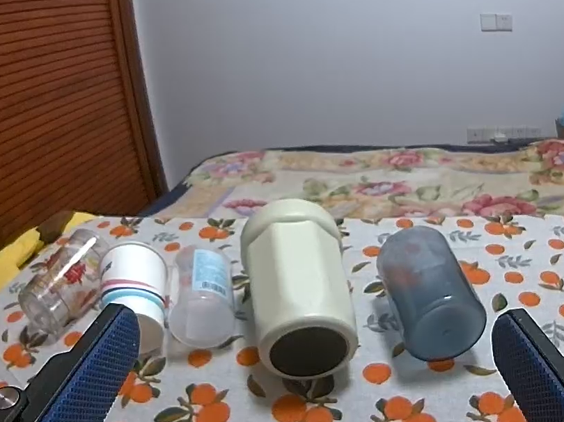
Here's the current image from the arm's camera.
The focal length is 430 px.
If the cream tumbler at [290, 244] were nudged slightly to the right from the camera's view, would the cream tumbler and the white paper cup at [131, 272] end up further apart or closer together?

further apart

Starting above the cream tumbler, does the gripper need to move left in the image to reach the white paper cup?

yes

